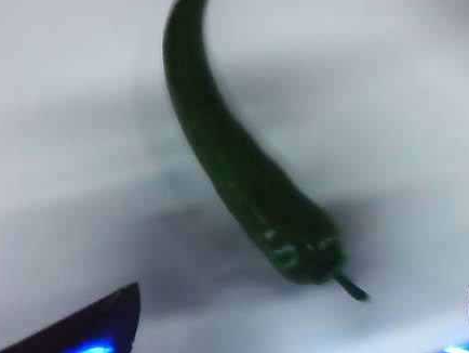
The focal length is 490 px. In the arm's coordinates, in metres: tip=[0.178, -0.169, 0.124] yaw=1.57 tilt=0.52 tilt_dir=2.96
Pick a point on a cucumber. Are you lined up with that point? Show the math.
Cucumber: at (240, 160)
Spot straight below the gripper: (289, 289)
Error right in the image ≈ -0.021 m
Error up in the image ≈ 0.053 m
Image right, in the arm's axes = (cos(yaw), sin(yaw)) = (cos(1.57), sin(1.57)) = (0.001, 1.000)
Image up, in the arm's axes = (-sin(yaw), cos(yaw)) = (-1.000, 0.001)
Move = error right × image right + error up × image up = -0.021 × (0.001, 1.000) + 0.053 × (-1.000, 0.001) = (-0.053, -0.021) m
New position = tip + move = (0.178, -0.169) + (-0.053, -0.021) = (0.125, -0.190) m
Length of the move = √((-0.053)² + (-0.021)²) = 0.057 m
Lined up (within 0.02 m)? 0.057 ≥ 0.02, so no
